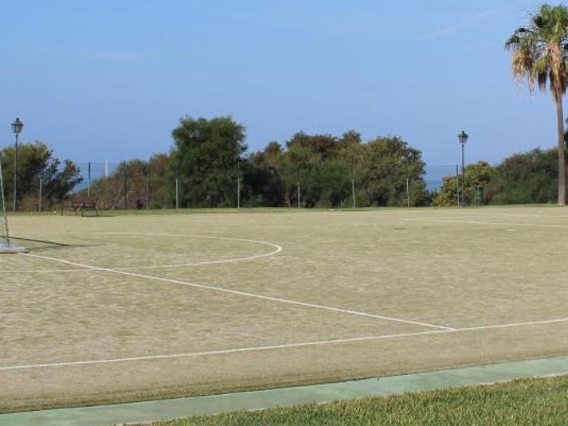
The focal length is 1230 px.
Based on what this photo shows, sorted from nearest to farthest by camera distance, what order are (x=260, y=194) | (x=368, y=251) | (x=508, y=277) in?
(x=508, y=277) → (x=368, y=251) → (x=260, y=194)

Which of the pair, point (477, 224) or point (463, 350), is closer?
point (463, 350)

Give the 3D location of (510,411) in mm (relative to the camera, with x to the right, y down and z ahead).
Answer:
(1507, 1312, 8269)

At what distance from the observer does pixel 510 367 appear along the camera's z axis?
10.5 meters

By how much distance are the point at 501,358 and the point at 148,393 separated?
3.32 meters

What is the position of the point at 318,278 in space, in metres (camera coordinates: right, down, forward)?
(0.50, 0.94, 17.98)

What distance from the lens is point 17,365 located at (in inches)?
414

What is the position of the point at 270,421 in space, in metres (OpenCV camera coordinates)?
(-0.08, 1.32, 8.01)

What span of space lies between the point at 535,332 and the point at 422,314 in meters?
1.71

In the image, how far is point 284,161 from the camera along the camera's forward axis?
218 feet

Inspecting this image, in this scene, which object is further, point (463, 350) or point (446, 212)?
point (446, 212)

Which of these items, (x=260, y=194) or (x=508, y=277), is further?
(x=260, y=194)

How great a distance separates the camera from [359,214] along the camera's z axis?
43024 millimetres

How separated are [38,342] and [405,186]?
53454 millimetres

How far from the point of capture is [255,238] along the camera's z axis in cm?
2733

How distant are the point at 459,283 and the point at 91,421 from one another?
976 cm

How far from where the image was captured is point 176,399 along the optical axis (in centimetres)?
918

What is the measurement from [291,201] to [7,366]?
153 feet

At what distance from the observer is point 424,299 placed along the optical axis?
15313 mm

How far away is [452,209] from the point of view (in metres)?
48.5

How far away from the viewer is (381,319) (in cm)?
1345

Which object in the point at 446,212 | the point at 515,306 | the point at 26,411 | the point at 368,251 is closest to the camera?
the point at 26,411

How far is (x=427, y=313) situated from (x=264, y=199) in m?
42.1
